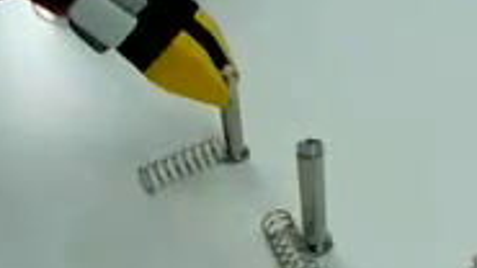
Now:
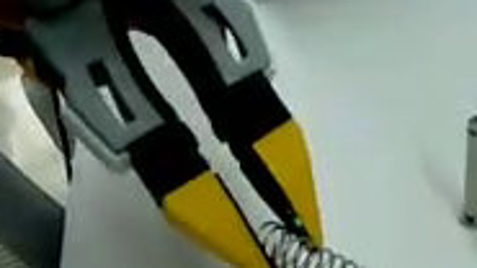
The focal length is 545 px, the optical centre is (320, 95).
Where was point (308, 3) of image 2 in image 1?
hidden
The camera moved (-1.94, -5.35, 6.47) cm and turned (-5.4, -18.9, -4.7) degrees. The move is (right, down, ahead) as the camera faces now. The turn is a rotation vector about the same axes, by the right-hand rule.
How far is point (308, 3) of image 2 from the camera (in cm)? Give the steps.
Match in image 1: hidden, so can't triangulate
Depth by eye ≈ 52.9 cm
